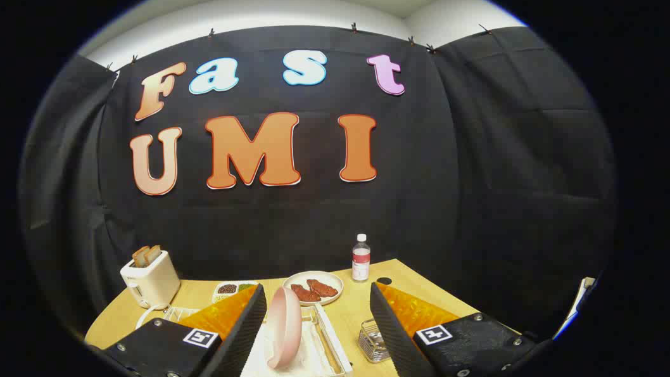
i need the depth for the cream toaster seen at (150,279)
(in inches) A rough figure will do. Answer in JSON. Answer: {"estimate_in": 12}
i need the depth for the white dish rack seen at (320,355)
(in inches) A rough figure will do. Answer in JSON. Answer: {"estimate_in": 11}
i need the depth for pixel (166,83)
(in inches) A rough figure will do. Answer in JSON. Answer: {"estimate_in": 22}
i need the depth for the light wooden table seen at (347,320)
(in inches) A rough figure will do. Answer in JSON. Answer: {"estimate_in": 16}
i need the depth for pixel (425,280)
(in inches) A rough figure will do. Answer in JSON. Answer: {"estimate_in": 23}
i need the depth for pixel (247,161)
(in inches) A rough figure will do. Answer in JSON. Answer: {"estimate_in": 26}
